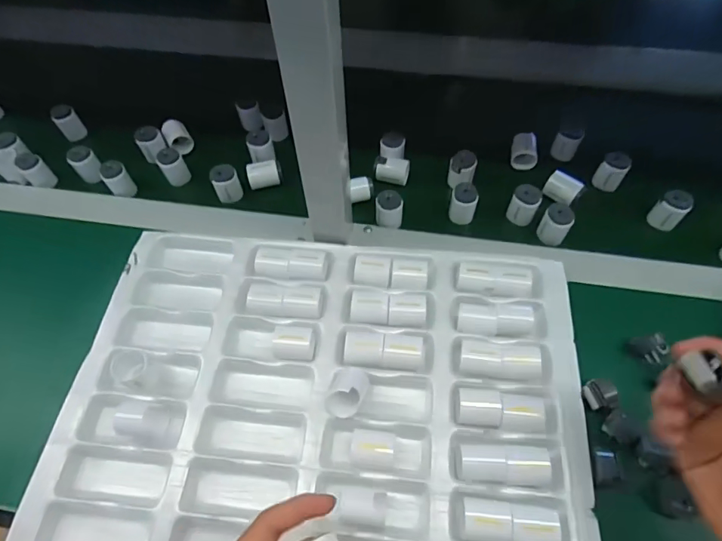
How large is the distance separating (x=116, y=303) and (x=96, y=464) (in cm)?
15.1

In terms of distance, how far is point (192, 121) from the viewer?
95.6 cm

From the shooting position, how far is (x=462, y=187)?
20.20 inches

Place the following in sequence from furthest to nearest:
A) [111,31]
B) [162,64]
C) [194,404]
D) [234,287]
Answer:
[111,31]
[162,64]
[234,287]
[194,404]

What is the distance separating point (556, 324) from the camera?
0.44 m

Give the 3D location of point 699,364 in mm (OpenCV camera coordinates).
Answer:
(198, 55, 266)

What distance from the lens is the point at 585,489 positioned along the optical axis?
14.35 inches

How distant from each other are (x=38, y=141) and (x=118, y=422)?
2.106ft

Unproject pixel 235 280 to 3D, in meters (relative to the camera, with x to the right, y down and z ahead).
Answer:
(-0.130, 0.010, 0.471)

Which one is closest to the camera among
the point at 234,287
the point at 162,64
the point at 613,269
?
the point at 234,287

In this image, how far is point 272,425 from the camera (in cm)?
41.5

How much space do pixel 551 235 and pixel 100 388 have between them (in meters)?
0.48

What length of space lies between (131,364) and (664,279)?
23.70 inches

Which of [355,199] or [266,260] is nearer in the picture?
[266,260]

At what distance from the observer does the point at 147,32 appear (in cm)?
150.8

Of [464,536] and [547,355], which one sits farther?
[547,355]

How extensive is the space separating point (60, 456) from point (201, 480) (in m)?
0.12

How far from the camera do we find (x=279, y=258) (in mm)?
473

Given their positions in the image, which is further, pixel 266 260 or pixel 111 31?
pixel 111 31

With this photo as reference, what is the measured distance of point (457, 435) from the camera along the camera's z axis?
0.39 metres

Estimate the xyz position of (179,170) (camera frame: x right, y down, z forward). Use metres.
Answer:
(-0.225, -0.124, 0.563)

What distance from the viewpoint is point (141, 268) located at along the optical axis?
0.49 meters

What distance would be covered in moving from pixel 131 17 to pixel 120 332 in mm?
1417
